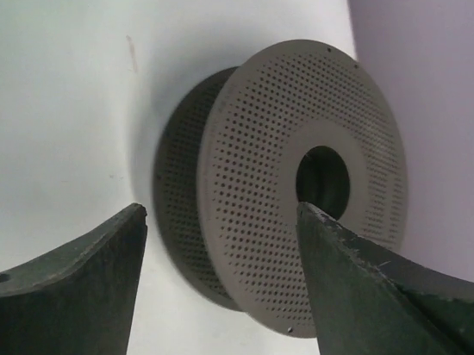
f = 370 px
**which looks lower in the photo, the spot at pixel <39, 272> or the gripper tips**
the spot at pixel <39, 272>

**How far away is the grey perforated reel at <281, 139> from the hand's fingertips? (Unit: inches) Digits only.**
3.9

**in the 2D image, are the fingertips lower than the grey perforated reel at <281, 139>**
yes

